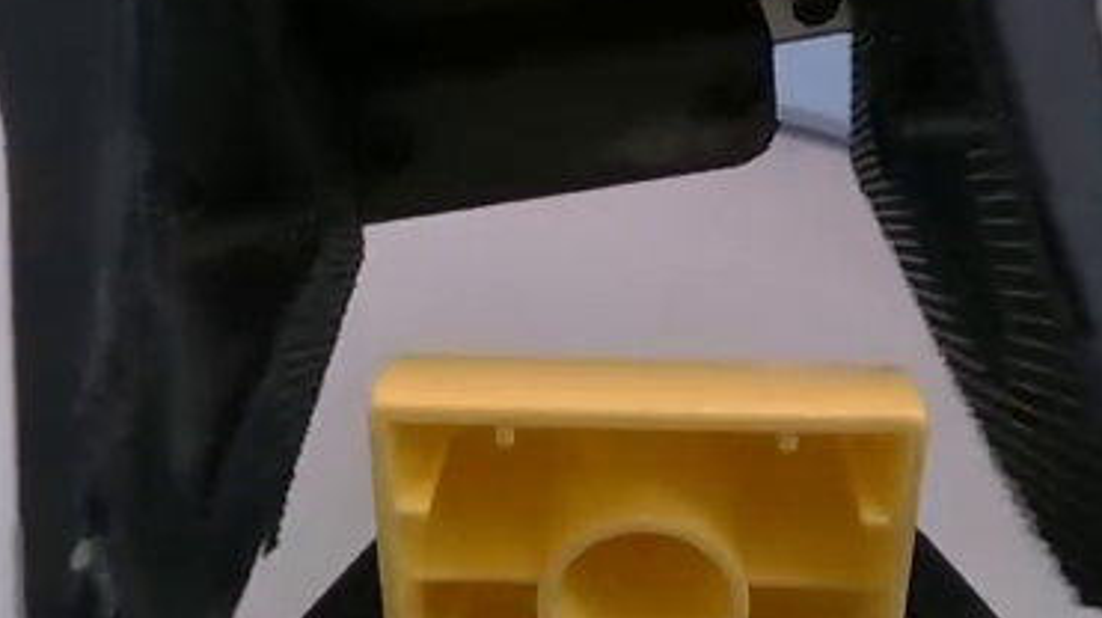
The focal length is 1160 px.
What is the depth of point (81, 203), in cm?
7.2
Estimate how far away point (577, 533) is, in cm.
7.3
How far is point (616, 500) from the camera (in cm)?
7.4
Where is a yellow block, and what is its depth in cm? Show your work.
Location: (651, 456)
Edge pixels: (384, 607), (904, 607)
Apparent size = 904 − 384 = 520 px
Physical size ≈ 3.3 cm
Depth = focal length × physical size / apparent size = 1160 × 3.3 / 520 = 7.4 cm
